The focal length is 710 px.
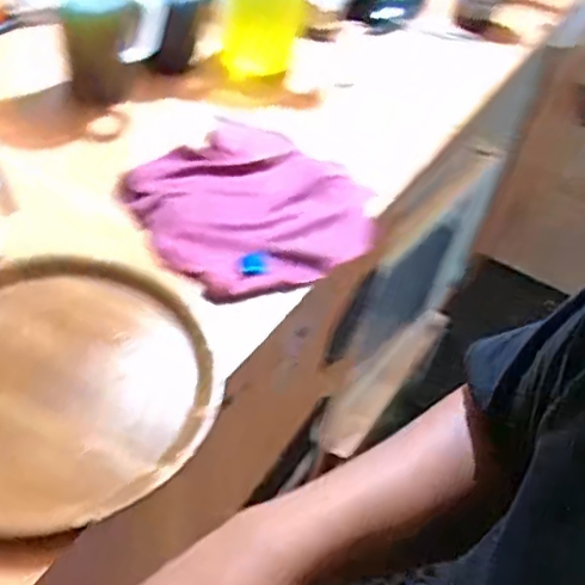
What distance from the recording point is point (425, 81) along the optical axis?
131.9 cm

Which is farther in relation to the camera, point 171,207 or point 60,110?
point 60,110

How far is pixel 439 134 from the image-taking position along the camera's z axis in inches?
58.08

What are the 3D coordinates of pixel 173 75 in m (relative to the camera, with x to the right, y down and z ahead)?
(-0.167, -0.304, 0.978)

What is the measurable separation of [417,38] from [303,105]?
13.35 inches

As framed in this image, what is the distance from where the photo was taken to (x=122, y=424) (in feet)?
1.922

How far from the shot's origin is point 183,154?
864 mm

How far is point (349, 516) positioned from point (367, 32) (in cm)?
97.0

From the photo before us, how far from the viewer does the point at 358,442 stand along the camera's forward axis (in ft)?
4.542

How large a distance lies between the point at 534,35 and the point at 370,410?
2.425 feet

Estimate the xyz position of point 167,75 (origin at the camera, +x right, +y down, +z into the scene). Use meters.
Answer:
(-0.175, -0.304, 0.977)

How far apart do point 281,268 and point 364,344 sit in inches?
35.72

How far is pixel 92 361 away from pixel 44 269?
0.412 feet

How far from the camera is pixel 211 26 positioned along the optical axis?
1.100m

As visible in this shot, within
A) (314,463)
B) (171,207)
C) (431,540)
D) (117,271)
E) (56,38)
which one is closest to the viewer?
(431,540)

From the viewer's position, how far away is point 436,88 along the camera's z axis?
134.7 centimetres

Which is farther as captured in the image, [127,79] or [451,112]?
[451,112]

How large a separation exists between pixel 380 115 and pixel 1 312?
36.30 inches

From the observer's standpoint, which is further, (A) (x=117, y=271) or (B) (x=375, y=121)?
(B) (x=375, y=121)

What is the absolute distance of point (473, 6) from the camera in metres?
1.226

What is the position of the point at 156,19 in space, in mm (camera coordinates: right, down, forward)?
(-174, -351, 894)

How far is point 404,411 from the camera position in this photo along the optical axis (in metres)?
1.758

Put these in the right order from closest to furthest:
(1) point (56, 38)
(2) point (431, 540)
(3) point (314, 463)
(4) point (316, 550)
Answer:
(4) point (316, 550)
(2) point (431, 540)
(1) point (56, 38)
(3) point (314, 463)
